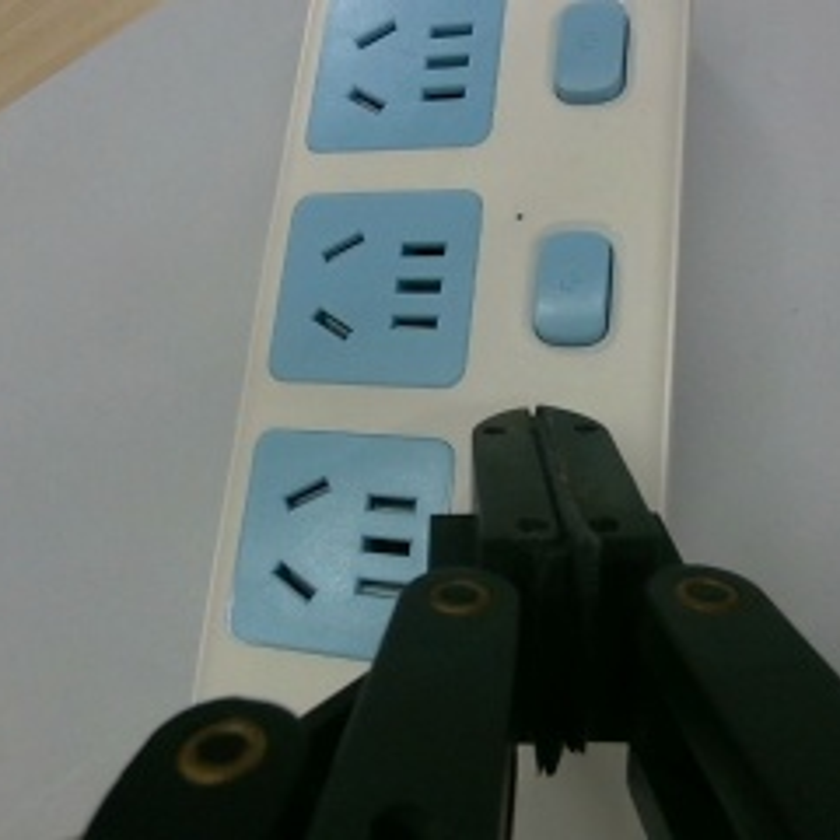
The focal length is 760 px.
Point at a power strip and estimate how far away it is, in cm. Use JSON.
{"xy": [470, 271], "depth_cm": 12.1}
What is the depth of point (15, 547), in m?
0.17
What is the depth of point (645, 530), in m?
0.08
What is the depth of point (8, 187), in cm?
19.2
